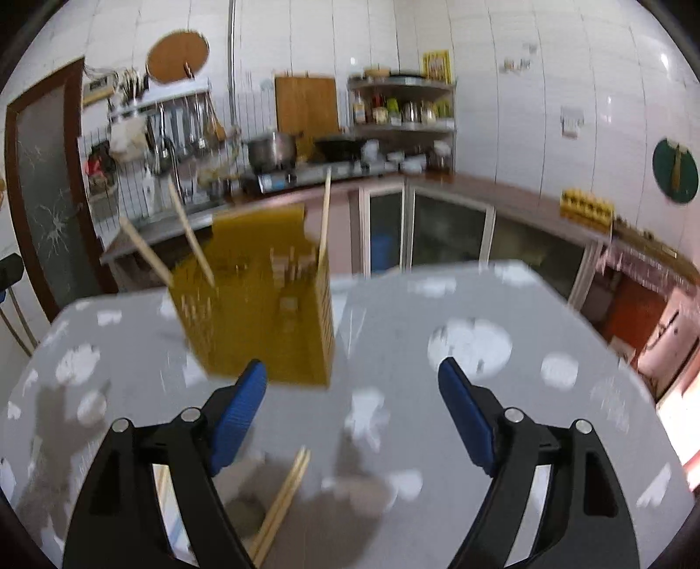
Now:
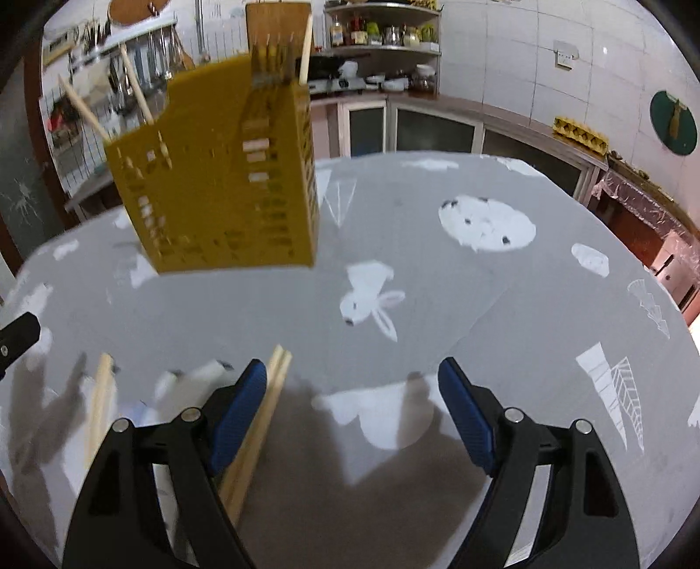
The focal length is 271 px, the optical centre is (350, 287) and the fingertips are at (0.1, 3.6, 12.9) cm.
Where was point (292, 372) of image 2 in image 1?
[311, 466]
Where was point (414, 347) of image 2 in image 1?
[399, 455]
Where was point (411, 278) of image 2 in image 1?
[397, 403]
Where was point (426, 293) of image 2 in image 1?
[407, 415]
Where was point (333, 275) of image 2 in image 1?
[341, 398]
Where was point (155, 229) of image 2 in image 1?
[204, 338]
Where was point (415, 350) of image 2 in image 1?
[400, 458]
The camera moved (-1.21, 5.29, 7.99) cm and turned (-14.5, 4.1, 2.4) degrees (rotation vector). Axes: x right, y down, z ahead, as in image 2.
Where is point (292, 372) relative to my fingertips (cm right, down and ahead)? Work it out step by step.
In image 1: (311, 466)
Lens distortion: too large to triangulate
Depth by eye ~ 13.9 cm
Right of the camera ~ -3.1 cm
Down from the camera ~ 4.6 cm
From the fingertips = (right, down, depth) - fingertips = (-3.1, 4.6, 13.9) - (0.1, 3.6, 12.9) = (-3.2, 1.0, 1.0) cm
If I closed now, would that point be between the fingertips? maybe
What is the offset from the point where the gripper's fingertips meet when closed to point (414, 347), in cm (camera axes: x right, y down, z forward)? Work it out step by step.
In image 1: (399, 455)
Lens distortion: too large to triangulate
Depth by eye ~ 14.8 cm
Right of the camera ~ 3.6 cm
Down from the camera ~ 3.4 cm
From the fingertips = (right, down, depth) - fingertips = (3.6, 3.4, 14.8) - (0.1, 3.6, 12.9) = (3.5, -0.2, 1.9) cm
If I closed now, would that point be between the fingertips? no
